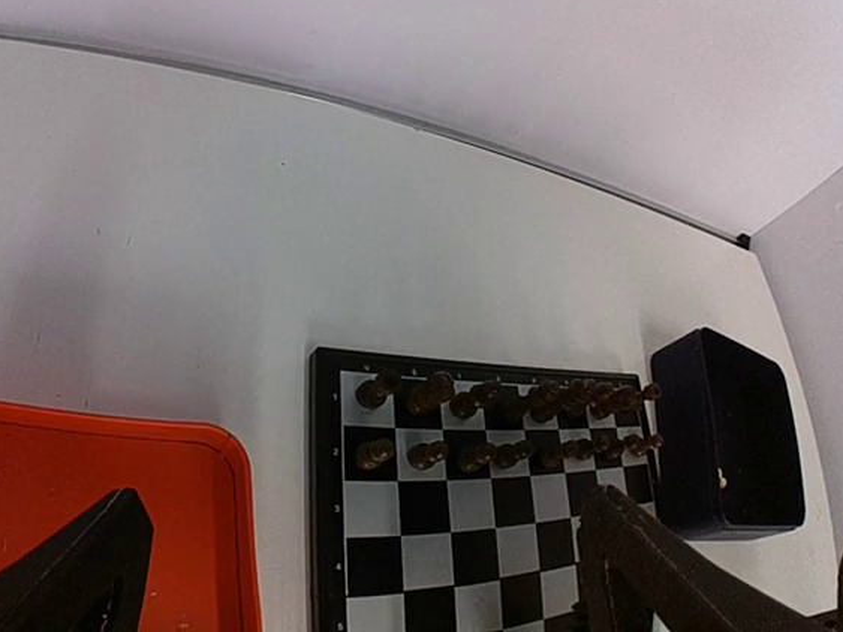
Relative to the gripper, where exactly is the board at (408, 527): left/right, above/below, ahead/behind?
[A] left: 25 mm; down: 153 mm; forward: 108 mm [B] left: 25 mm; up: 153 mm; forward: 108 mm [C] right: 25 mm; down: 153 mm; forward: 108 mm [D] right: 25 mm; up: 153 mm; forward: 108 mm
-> C
